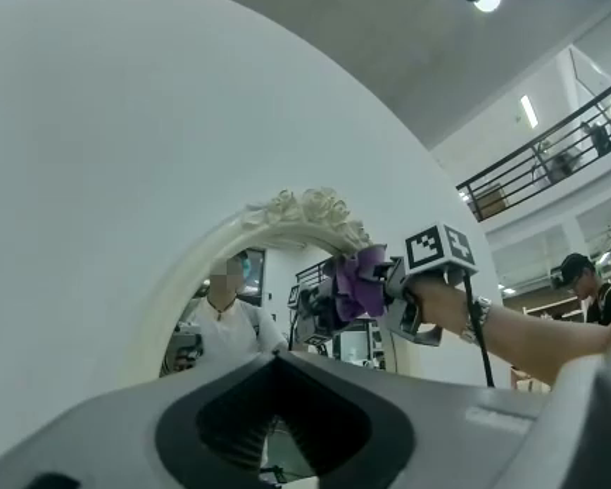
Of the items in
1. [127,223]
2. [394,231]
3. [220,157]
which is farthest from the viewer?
[394,231]

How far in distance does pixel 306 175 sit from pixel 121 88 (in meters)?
0.430

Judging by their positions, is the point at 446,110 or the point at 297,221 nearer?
the point at 297,221

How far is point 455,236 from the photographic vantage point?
0.270 metres

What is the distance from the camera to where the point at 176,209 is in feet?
0.875

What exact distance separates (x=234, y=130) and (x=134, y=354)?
16.55 inches

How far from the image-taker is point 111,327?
175 millimetres

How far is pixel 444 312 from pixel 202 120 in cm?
51.3

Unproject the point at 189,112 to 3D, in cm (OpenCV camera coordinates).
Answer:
(-21.9, -26.6, 34.2)

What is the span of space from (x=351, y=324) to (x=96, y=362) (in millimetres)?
421

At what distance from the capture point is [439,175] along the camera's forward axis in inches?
48.75

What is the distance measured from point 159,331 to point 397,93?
17.293 ft

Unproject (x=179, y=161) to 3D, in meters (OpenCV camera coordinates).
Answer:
(-0.200, -0.138, 0.295)

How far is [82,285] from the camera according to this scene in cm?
16.8

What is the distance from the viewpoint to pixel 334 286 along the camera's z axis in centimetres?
41.1

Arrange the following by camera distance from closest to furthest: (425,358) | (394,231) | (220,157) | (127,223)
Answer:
(127,223)
(220,157)
(425,358)
(394,231)

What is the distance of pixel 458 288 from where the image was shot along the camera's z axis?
0.266 meters

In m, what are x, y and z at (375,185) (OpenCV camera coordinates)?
(0.203, -0.170, 0.606)

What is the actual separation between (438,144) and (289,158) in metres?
5.012

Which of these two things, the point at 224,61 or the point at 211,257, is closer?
the point at 211,257

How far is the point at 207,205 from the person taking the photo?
0.294 m

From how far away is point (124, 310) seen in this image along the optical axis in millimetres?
190
